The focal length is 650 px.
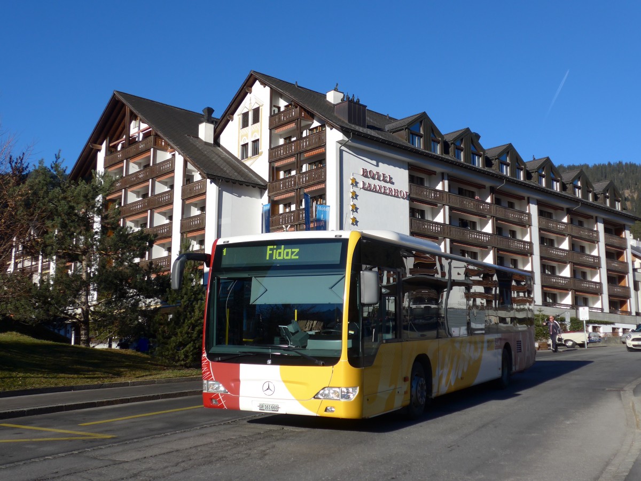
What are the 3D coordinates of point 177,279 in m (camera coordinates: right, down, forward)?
(-2.06, 0.56, 9.29)

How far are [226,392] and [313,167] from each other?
32.9 metres

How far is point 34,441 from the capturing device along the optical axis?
9086mm

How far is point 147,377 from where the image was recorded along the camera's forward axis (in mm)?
19750

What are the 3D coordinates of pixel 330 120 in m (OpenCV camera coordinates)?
(0.63, -7.21, 38.84)

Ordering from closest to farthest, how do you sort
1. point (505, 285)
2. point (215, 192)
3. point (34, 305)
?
point (505, 285), point (34, 305), point (215, 192)

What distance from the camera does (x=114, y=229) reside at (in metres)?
27.6

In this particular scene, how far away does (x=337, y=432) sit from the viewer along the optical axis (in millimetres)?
9570

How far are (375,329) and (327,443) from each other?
5.93 feet

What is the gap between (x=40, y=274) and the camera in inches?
974

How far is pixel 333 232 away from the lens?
9.66 m

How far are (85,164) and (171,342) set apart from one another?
38.5 metres

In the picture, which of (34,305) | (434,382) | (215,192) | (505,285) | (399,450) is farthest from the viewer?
(215,192)

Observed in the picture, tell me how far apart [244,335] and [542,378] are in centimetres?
1210

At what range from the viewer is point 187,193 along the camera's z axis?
43844mm

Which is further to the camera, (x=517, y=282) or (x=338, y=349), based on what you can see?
(x=517, y=282)

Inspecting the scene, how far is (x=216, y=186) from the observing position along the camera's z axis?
4138 centimetres

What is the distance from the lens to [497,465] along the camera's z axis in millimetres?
7484

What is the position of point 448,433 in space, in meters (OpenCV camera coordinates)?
(1.89, 2.85, 9.52)

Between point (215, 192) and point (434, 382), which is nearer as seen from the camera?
point (434, 382)

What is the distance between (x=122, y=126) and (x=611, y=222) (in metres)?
48.4

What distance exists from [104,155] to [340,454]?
167 feet

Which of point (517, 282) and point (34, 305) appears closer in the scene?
point (517, 282)
